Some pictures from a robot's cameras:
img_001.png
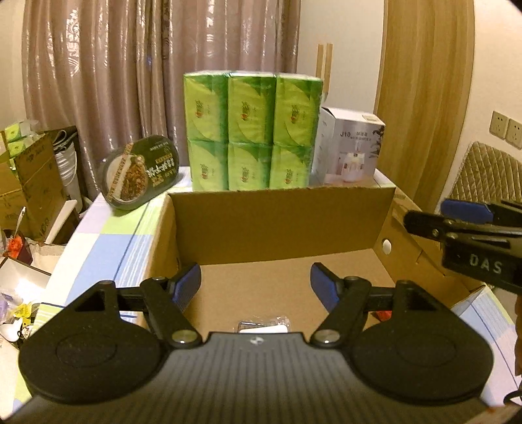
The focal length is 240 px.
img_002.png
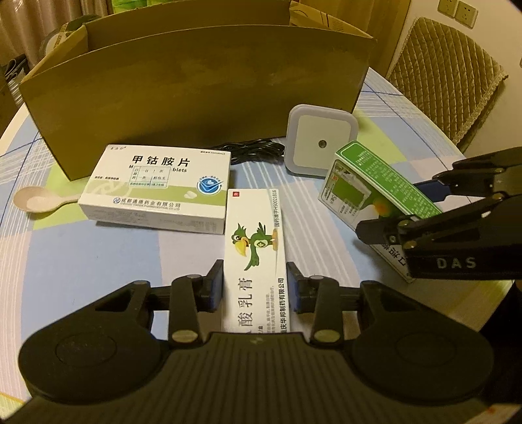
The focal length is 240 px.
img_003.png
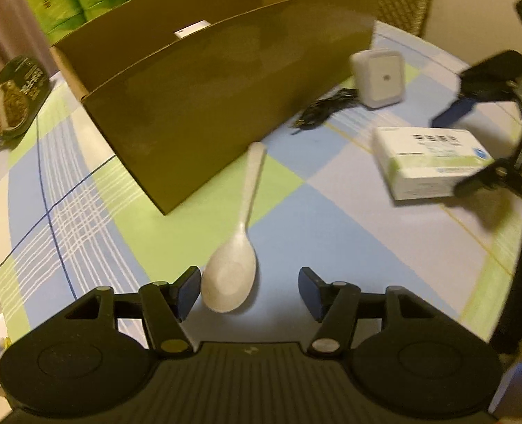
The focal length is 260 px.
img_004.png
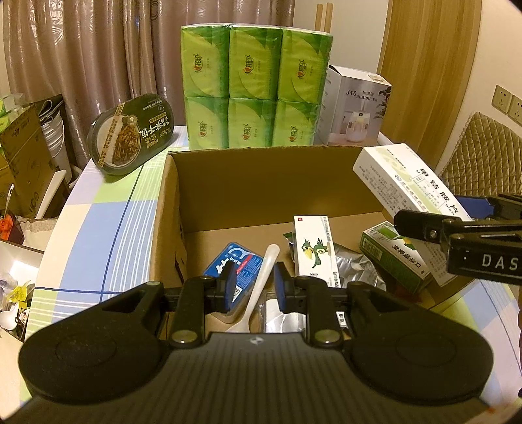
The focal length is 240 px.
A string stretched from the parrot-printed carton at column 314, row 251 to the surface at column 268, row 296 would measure seven centimetres.
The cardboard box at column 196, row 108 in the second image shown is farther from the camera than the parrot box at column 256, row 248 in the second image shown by five centimetres.
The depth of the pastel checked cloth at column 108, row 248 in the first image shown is thirty-six centimetres.
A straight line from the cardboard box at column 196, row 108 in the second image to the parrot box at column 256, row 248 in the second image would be thirteen centimetres long.
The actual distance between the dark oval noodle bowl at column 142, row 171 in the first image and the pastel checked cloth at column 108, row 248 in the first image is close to eighteen centimetres.
